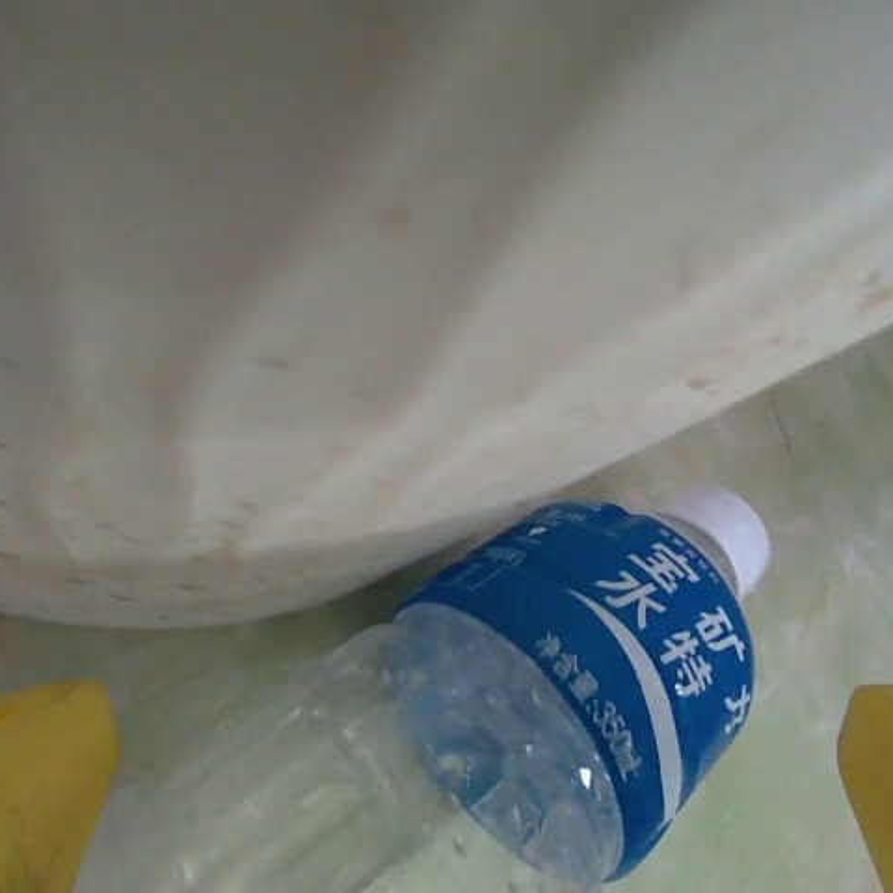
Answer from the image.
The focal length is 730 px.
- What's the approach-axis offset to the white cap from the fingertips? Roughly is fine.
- ~0.08 metres
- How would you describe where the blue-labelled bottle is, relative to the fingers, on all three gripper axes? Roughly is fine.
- right by 0.00 metres, then down by 0.02 metres, then forward by 0.01 metres
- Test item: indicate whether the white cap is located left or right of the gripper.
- right
